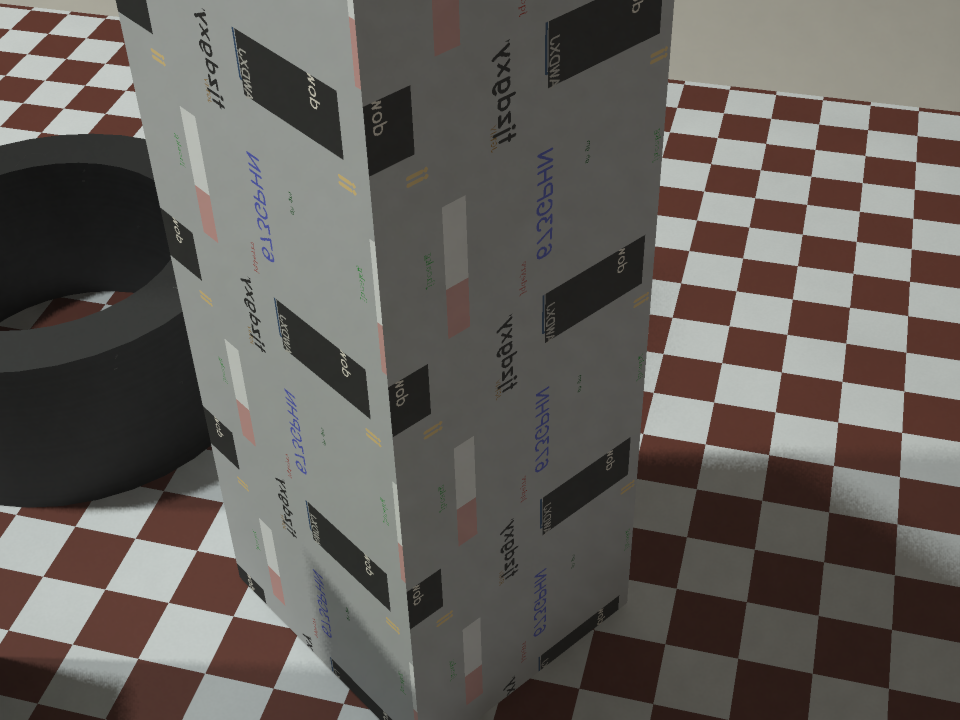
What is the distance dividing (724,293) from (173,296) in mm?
171

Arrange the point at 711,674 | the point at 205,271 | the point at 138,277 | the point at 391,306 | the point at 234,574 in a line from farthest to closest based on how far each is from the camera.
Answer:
the point at 138,277 → the point at 234,574 → the point at 711,674 → the point at 205,271 → the point at 391,306

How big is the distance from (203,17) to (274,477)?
10.8cm

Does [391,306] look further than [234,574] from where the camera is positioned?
No

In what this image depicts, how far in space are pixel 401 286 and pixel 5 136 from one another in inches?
13.17

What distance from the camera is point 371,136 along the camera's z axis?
0.641 feet

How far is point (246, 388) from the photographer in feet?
0.909

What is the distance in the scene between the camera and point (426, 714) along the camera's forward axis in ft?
0.958

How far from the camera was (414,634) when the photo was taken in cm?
27.2

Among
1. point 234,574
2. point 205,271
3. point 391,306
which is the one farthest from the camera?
point 234,574

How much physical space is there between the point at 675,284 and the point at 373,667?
7.07 inches

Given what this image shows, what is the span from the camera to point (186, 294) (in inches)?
10.96

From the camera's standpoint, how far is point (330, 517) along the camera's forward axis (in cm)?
27.5

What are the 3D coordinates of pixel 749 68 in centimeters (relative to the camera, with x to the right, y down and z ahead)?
(34.4, -37.2, 174.5)

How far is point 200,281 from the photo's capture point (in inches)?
10.60

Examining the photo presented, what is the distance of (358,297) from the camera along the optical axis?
22.0cm

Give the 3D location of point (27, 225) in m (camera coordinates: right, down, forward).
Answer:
(-0.135, -0.040, 0.409)

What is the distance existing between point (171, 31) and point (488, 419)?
3.46 inches

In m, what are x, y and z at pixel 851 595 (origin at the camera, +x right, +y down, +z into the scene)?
(0.091, 0.058, 0.335)

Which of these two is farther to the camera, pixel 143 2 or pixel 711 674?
pixel 711 674

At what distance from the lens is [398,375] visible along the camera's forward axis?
227 millimetres

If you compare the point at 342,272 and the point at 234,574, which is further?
the point at 234,574

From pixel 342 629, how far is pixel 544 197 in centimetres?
11.9
